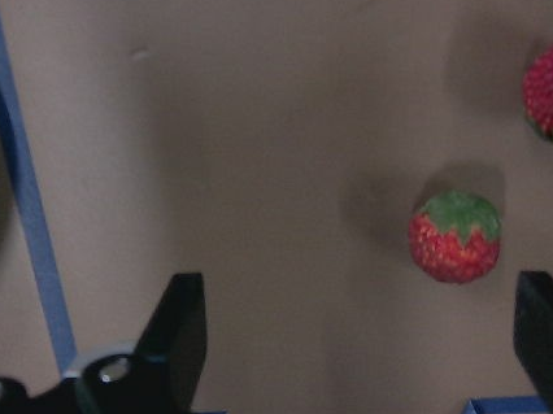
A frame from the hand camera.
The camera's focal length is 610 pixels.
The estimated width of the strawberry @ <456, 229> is 3.0 cm.
